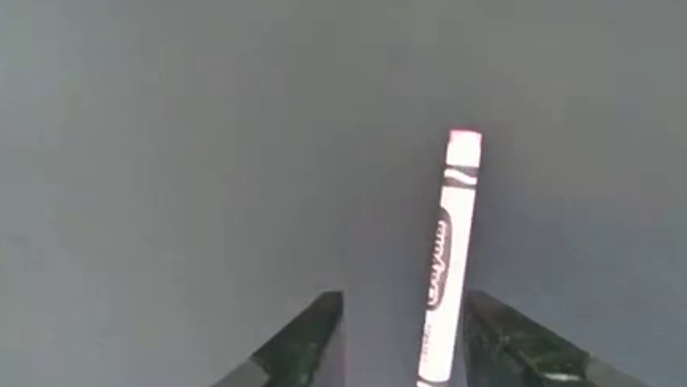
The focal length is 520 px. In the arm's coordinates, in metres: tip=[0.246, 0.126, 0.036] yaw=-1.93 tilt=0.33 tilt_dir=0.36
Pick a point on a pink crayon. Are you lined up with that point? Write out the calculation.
Pink crayon: at (440, 283)
Where the gripper would land: (428, 279)
Gap right in the picture ≈ 0.003 m
Gap up in the picture ≈ 0.000 m
Picture right, in the arm's axes = (cos(yaw), sin(yaw)) = (cos(-1.93), sin(-1.93)) = (-0.352, -0.936)
Picture up, in the arm's axes = (-sin(yaw), cos(yaw)) = (0.936, -0.352)
Move = gap right × picture right + gap up × picture up = 0.003 × (-0.352, -0.936) + 0.000 × (0.936, -0.352) = (-0.001, -0.003) m
Goal = tip + move = (0.246, 0.126) + (-0.001, -0.003) = (0.245, 0.123) m
Length of the move = √((-0.001)² + (-0.003)²) = 0.003 m
Lined up (within 0.02 m)? 0.003 < 0.02, so yes
